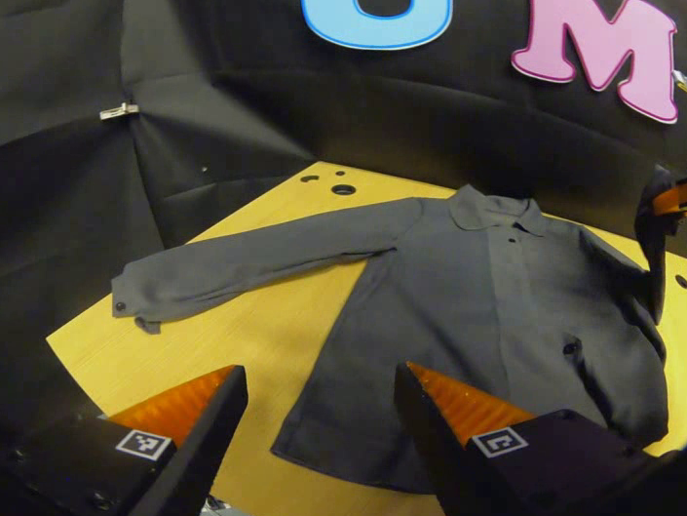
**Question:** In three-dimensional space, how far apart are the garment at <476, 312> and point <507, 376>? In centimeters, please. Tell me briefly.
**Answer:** Close to 10.7 centimeters.

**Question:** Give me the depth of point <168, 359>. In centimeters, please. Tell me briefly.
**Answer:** It's 29.5 centimeters away.

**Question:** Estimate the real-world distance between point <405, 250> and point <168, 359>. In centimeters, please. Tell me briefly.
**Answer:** Estimated: 37.6 centimeters.

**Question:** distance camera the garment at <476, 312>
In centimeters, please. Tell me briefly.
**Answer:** Maybe 36.6 centimeters.

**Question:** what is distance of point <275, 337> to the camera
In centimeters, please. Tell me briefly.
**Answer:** Depth: 33.8 centimeters.

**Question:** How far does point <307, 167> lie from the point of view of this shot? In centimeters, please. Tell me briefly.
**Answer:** Roughly 80.0 centimeters.

